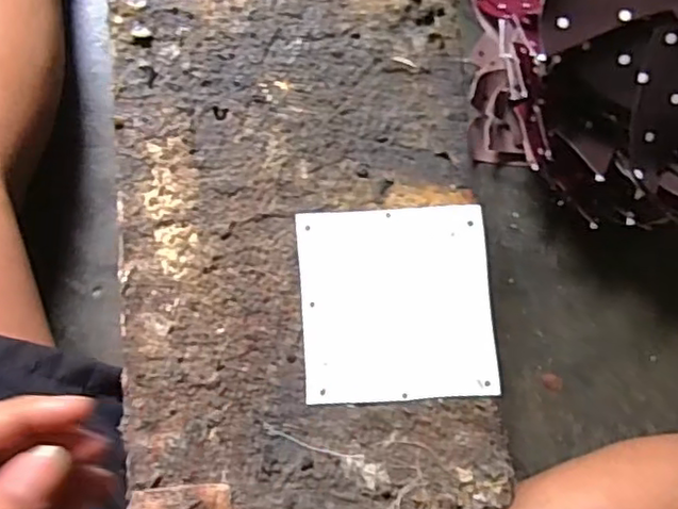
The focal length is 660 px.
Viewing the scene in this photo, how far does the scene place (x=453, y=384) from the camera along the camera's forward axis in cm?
34.8

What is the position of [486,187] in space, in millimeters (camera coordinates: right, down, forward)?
(120, -55, 556)

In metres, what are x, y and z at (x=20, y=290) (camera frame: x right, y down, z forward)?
(-0.189, 0.021, 0.376)

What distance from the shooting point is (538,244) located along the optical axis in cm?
55.1

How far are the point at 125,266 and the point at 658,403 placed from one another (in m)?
0.436

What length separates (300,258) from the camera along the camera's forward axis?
349mm

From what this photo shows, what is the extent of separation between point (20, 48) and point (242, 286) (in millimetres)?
241

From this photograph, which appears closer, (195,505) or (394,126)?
(195,505)

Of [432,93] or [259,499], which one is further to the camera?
[432,93]

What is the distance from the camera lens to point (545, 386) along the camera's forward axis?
1.746ft

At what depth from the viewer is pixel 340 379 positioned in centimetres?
34.2

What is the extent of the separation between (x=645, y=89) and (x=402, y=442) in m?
0.280

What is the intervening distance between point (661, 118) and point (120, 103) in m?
0.344

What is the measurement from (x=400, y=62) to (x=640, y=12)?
169 millimetres

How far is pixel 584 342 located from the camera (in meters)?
0.546

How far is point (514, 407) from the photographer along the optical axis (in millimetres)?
527

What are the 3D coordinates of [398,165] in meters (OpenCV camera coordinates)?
(0.031, -0.048, 0.365)

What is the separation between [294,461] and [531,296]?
281 mm

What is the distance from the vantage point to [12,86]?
1.378 ft

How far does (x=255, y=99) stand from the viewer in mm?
360

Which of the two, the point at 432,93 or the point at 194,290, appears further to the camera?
the point at 432,93
